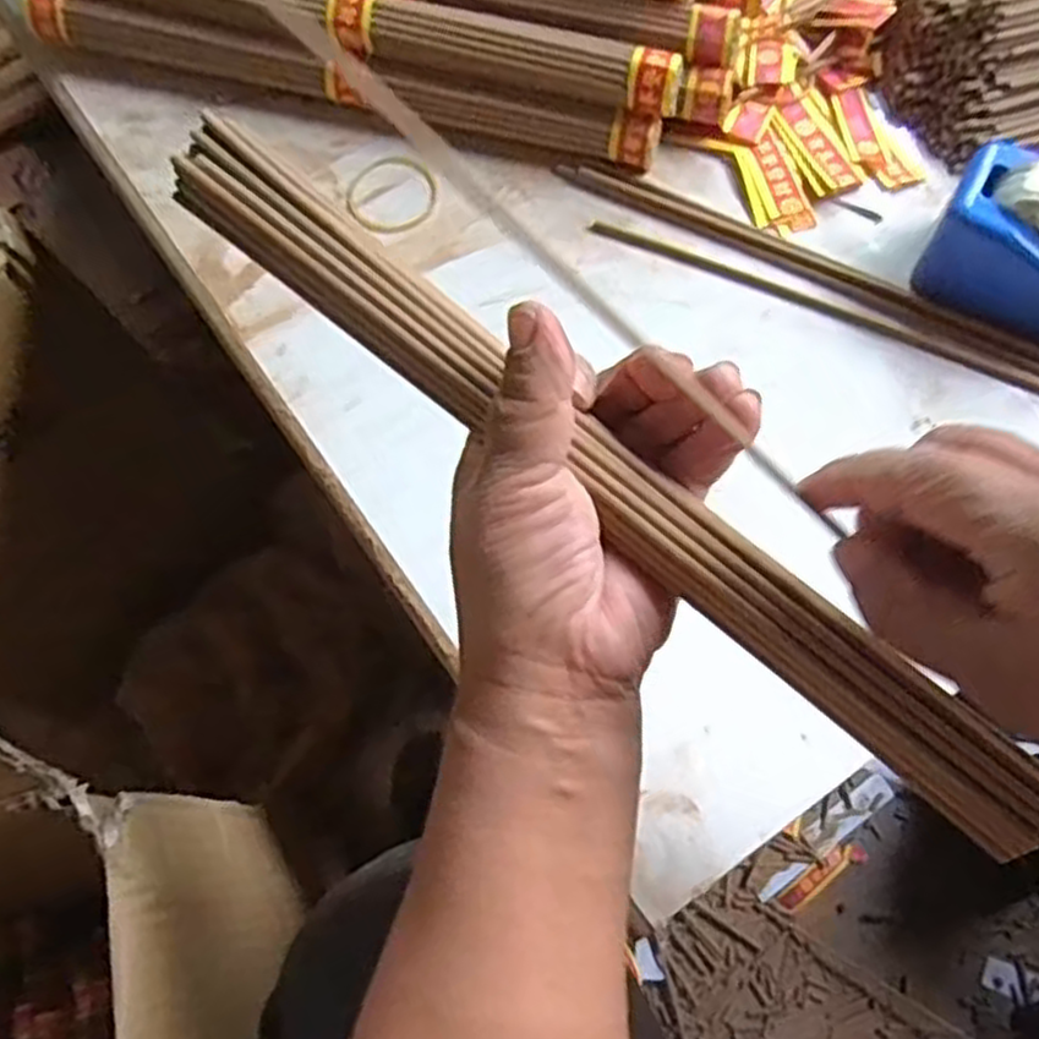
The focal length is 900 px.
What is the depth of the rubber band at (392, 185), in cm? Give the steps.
Edge pixels: (344, 195), (438, 195)
Actual span ≈ 4.7 cm
Apparent span = 438 - 344 = 94 px
Depth = focal length · actual span / apparent span = 900 · 4.7 / 94 = 45.0 cm
